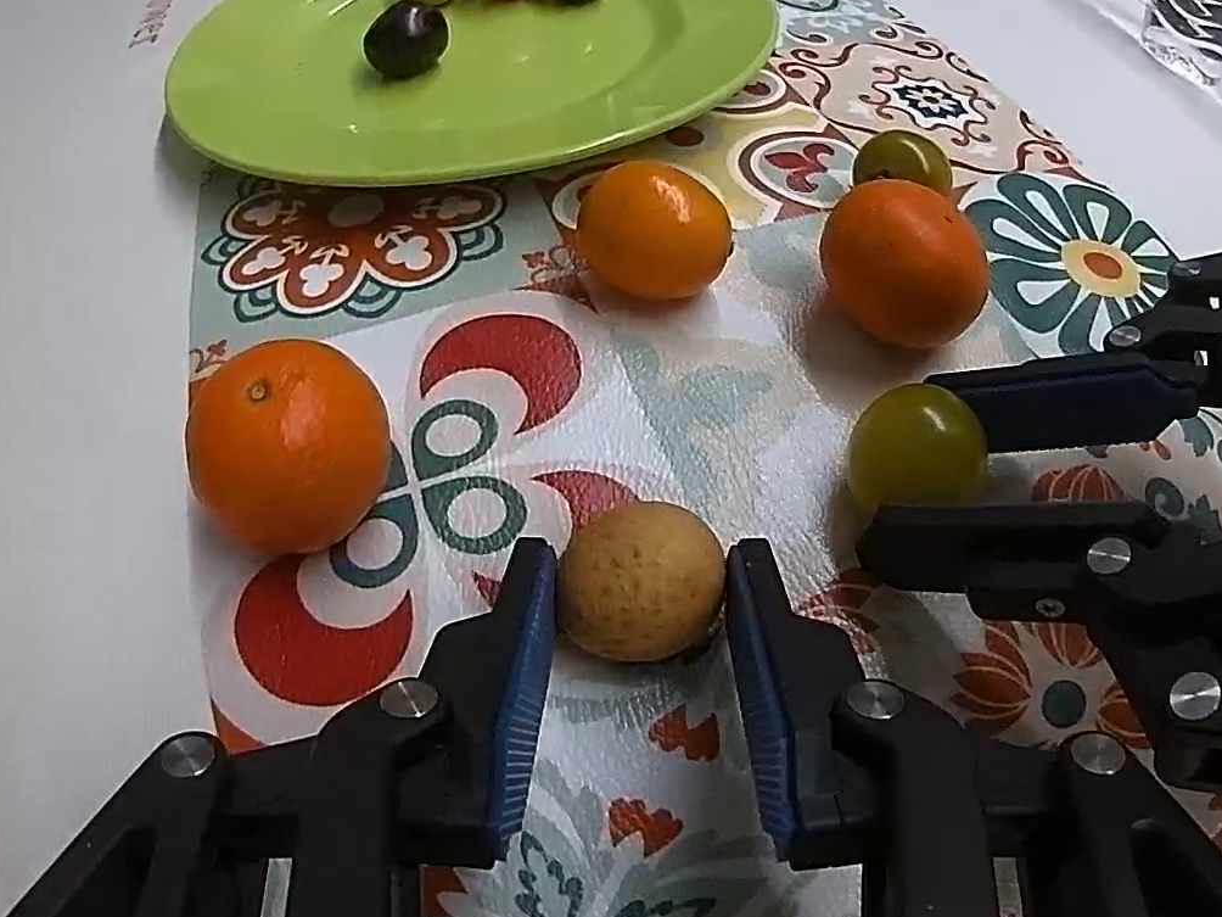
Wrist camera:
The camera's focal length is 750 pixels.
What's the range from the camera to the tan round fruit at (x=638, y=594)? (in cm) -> Roughly 11 centimetres from the viewpoint.
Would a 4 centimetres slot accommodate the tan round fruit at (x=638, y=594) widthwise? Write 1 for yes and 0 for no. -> 1
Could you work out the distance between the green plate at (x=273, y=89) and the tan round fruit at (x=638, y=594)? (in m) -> Straight line: 0.21 metres.
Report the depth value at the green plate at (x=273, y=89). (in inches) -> Estimated at 8 inches.
